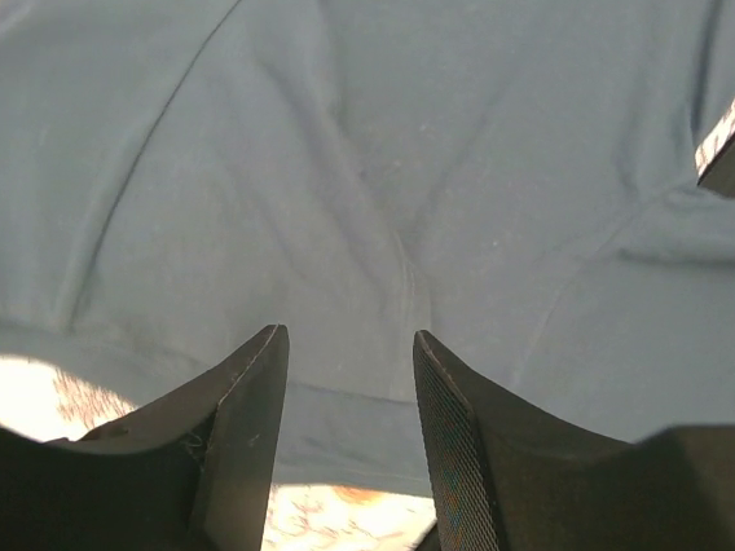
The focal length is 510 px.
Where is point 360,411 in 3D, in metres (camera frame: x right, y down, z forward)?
(-0.004, 0.078, 0.289)

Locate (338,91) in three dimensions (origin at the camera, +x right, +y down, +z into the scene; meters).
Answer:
(-0.015, -0.094, 0.259)

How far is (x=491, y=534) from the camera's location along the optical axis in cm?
6.6

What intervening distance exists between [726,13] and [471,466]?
327mm

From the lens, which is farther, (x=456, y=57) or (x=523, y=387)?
(x=523, y=387)

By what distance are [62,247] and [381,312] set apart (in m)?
0.168

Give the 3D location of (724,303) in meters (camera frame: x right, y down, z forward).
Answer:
(0.215, 0.017, 0.310)

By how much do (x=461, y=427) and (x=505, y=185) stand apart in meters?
0.220

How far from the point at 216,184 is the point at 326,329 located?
0.096 metres

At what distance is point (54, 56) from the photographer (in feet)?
0.776

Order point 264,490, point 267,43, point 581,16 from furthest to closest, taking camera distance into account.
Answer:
point 581,16
point 267,43
point 264,490

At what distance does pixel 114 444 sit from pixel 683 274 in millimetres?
327

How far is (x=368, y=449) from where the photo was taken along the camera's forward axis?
293mm

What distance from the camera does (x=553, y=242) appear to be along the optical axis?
29.0cm

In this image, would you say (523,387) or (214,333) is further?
(523,387)

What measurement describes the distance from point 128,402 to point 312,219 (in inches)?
5.52

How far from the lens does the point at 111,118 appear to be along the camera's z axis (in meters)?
0.245

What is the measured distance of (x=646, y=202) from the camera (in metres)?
0.295

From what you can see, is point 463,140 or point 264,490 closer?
point 264,490

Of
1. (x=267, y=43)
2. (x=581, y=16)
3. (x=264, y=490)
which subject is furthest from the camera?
(x=581, y=16)

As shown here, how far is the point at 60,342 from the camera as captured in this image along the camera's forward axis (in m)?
0.257

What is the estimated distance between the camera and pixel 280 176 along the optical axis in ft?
0.859

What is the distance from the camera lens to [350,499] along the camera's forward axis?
29.7cm
